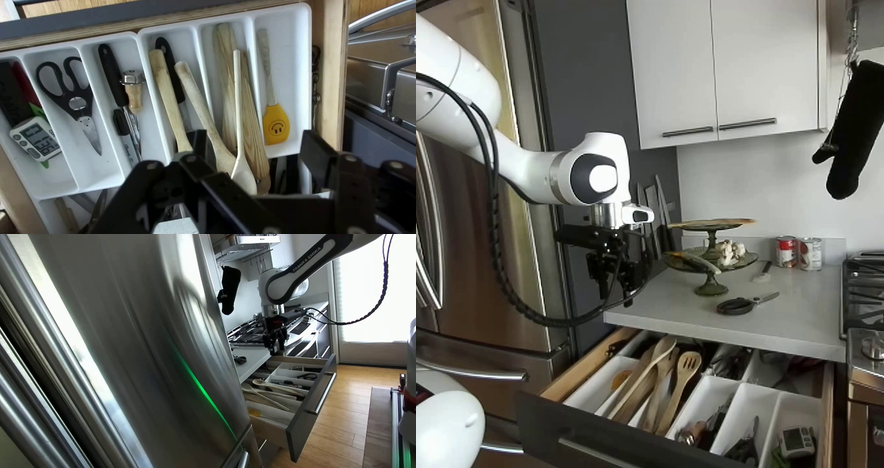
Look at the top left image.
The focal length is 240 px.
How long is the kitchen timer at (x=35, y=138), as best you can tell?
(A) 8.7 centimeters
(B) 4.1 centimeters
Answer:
A
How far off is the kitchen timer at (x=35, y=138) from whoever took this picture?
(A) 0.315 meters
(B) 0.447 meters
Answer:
B
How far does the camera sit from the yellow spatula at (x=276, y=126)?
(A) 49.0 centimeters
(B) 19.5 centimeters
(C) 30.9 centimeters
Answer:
A
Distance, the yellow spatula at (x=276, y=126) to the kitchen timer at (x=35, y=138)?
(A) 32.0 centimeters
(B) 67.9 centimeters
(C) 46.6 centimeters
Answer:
C
